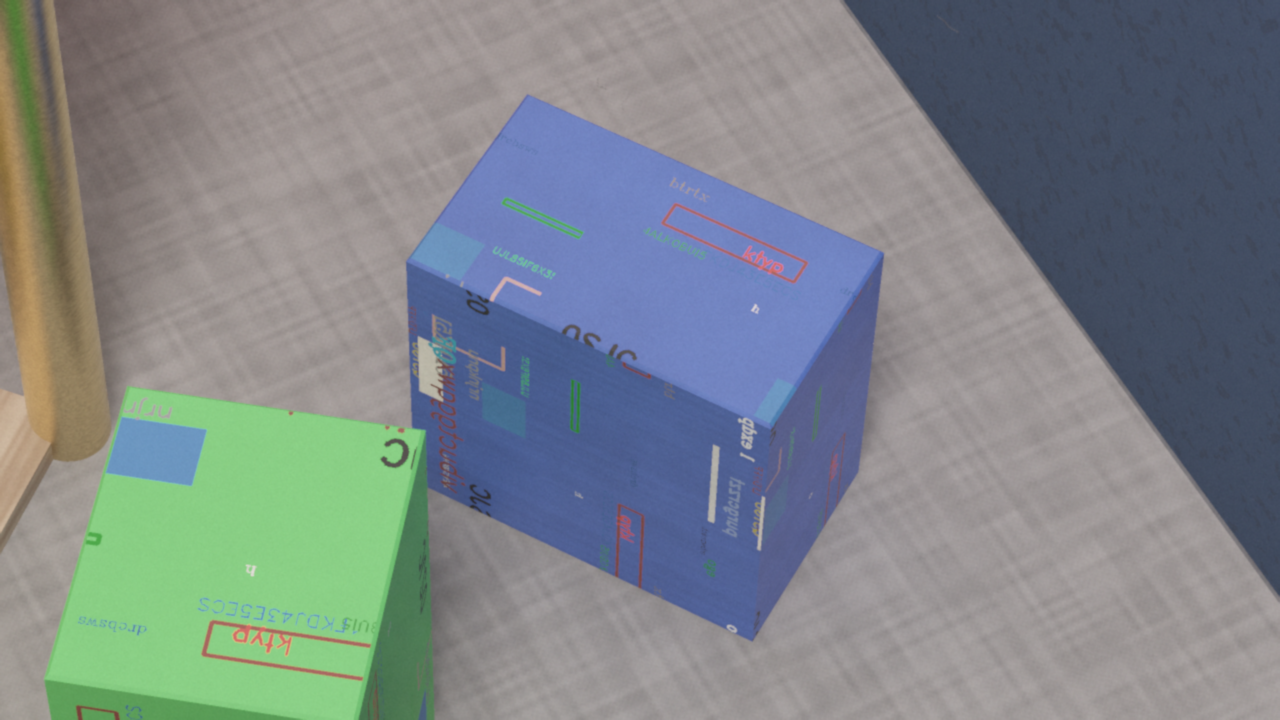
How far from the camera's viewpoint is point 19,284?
965 millimetres

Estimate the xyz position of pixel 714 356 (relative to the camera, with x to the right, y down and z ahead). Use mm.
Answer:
(16, -1, 933)

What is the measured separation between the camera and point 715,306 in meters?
0.941

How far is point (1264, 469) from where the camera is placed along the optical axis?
1.251 m

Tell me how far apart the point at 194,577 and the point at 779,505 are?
15.9cm

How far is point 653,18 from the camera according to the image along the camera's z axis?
110.5cm

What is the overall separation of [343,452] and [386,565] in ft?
0.095

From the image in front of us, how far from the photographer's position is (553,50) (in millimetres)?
1098

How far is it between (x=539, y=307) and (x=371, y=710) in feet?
0.388

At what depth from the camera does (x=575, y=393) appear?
3.126 feet

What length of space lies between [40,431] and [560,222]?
14.7 centimetres

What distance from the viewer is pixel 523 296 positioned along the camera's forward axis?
94.1cm

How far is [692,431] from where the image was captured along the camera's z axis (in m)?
0.940

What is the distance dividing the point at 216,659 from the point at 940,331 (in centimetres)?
26.4

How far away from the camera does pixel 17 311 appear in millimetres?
976

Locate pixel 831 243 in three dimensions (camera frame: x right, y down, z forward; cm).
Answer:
(4.3, -2.6, 95.2)

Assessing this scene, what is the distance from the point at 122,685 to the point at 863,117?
0.317 metres

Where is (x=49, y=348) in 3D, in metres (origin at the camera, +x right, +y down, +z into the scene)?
(-0.136, -0.003, 0.983)
